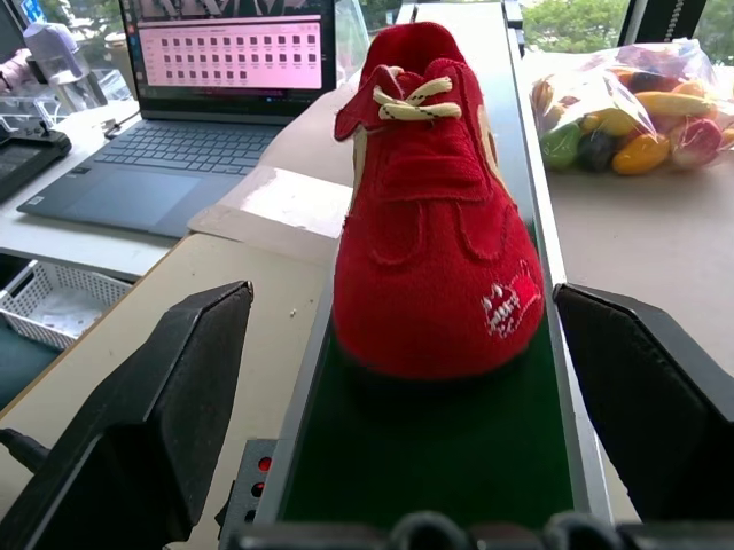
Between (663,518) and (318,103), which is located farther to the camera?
(318,103)

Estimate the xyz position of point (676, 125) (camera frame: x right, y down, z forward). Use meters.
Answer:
(0.224, -0.110, 0.323)

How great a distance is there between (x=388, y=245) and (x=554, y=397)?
0.062 meters

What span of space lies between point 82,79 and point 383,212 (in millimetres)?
737

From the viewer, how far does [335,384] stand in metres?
0.136

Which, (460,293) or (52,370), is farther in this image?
(52,370)

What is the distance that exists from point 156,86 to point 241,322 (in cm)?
69.4

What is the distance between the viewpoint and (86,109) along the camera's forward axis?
701 mm

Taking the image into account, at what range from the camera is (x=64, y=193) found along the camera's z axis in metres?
0.541

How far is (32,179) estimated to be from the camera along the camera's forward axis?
23.20 inches

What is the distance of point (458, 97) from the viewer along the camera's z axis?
126 mm

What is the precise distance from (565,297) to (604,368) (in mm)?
21

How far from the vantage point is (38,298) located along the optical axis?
99.0 cm

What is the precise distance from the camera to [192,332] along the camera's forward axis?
0.073 meters

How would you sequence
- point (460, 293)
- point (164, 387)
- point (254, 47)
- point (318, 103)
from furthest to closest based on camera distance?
point (254, 47) → point (318, 103) → point (460, 293) → point (164, 387)

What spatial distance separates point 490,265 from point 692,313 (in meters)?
0.213

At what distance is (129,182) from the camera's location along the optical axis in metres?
0.543

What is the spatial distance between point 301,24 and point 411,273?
56.7cm

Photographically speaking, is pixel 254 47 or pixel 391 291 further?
pixel 254 47

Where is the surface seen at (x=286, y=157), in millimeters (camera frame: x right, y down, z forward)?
(-69, -102, 386)

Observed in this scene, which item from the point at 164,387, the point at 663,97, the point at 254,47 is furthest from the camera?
the point at 254,47

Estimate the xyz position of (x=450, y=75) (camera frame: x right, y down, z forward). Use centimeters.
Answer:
(2.3, -5.7, 12.7)

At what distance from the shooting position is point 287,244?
0.991 feet
